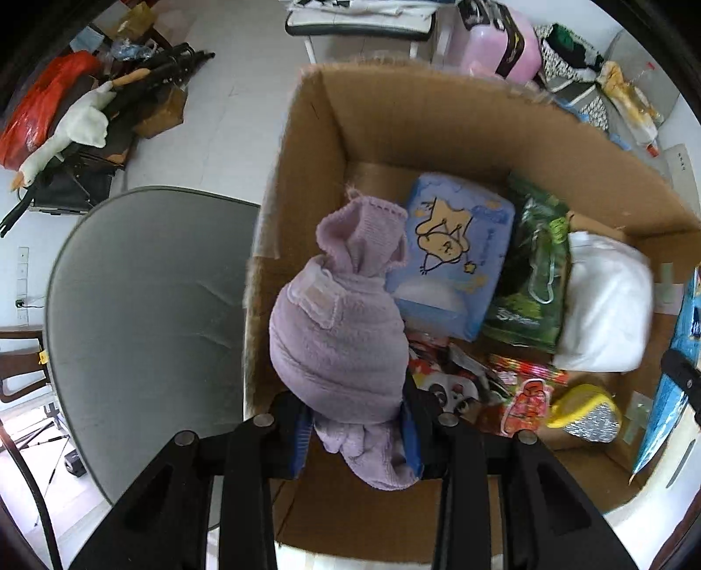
Q1. So how far away from us is pixel (320, 387) in this picture? Report lengths in inches. Return JSON.
A1. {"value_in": 3}

Q2. So how far away from us is pixel (224, 122) in this picture? Report lengths in inches. Return JSON.
A2. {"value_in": 36}

Q3. So how far away from us is pixel (192, 243) in this picture? Report lengths in inches. Return JSON.
A3. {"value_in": 9}

Q4. So how far away from us is pixel (373, 64) in this picture? Report lengths in inches. Return JSON.
A4. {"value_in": 3}

Q5. So how far away from us is pixel (311, 468) in this picture? Report lengths in inches. Return JSON.
A5. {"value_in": 7}

Q6. So how far away from us is pixel (369, 300) in this picture? Report lengths in inches. Return JSON.
A6. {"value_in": 3}

